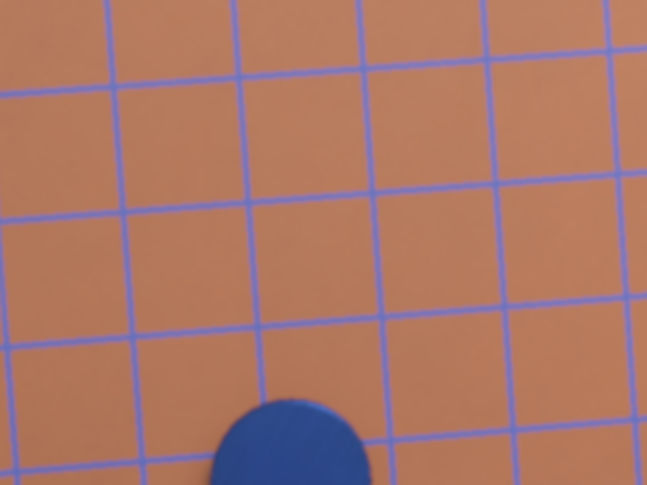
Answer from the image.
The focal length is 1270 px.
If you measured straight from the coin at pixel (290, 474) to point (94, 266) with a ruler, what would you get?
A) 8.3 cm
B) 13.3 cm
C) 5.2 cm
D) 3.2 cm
D

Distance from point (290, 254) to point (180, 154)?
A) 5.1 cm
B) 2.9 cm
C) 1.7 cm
C

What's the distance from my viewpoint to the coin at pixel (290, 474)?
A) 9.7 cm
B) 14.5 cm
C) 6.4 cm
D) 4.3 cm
B

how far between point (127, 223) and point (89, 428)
2.4 cm

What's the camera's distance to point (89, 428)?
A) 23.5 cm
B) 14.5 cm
B

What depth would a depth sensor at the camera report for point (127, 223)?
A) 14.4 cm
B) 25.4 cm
A

